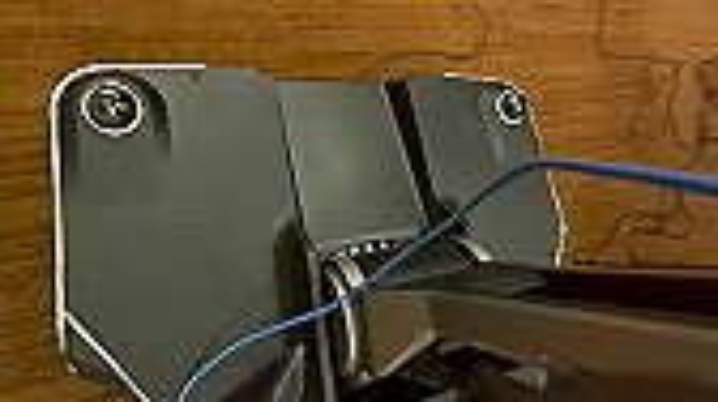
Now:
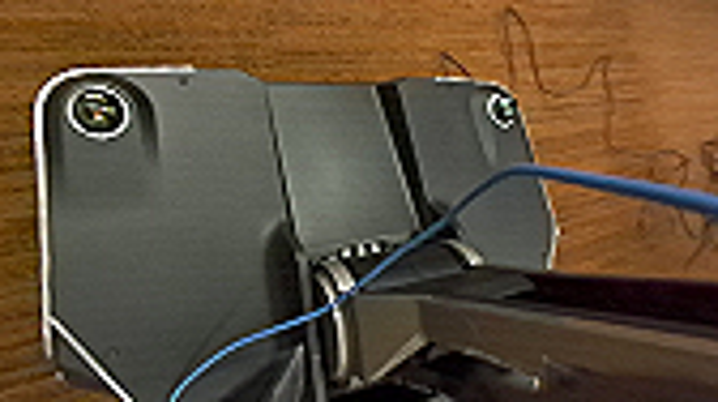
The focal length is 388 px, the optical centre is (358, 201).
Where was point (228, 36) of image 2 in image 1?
[240, 34]
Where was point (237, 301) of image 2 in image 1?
[247, 296]
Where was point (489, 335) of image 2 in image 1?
[502, 332]
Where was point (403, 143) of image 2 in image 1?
[412, 140]
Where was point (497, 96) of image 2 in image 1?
[506, 92]
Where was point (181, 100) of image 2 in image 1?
[193, 96]
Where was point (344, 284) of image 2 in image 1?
[352, 279]
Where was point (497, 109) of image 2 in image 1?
[506, 106]
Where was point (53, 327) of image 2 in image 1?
[66, 322]
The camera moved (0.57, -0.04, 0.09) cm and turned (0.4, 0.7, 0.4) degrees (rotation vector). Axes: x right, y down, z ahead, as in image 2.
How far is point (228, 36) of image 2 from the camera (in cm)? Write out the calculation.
Match in image 1: (240, 34)
Lens distortion: small
Without the rotation = (240, 34) rotated by (-0.4, -0.7, -0.4) degrees = (234, 37)
Parallax in x = 234 − 228 = 6 px, too small to triangulate
Depth ≈ 70.1 cm
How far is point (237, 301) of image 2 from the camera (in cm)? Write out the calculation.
Match in image 1: (247, 296)
Lens distortion: small
Without the rotation = (247, 296) rotated by (-0.4, -0.7, -0.4) degrees = (242, 300)
Parallax in x = 242 − 237 = 5 px, too small to triangulate
Depth ≈ 39.0 cm
